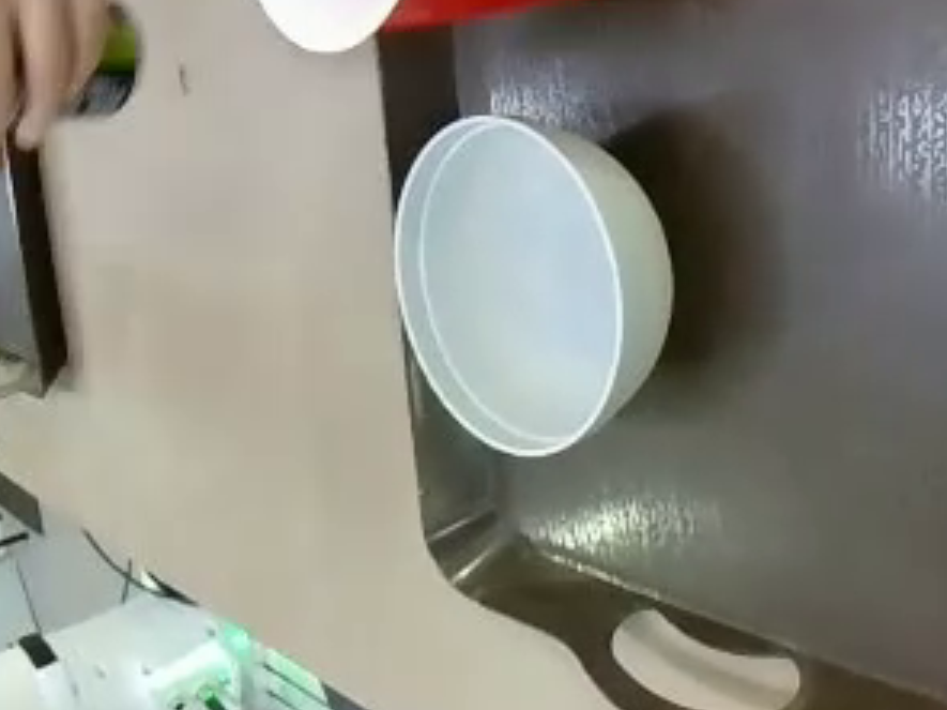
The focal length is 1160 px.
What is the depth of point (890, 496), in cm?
34.8
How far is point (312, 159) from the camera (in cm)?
54.2
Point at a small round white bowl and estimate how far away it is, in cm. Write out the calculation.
Position in the image: (534, 265)
Opposite edges: (534, 126), (534, 457)
Apparent span = 457 - 126 = 331 px
Real span ≈ 11.1 cm
Distance = focal length · real span / apparent span = 1160 · 11.1 / 331 = 38.9 cm
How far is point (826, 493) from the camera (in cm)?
36.7
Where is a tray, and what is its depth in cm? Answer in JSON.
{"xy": [849, 81], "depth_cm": 32.0}
